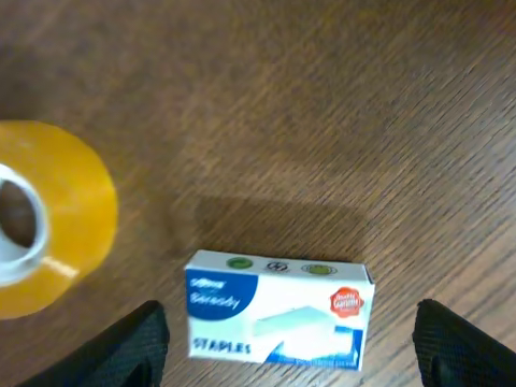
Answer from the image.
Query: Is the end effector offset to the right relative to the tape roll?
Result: yep
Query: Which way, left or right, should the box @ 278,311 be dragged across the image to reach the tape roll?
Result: left
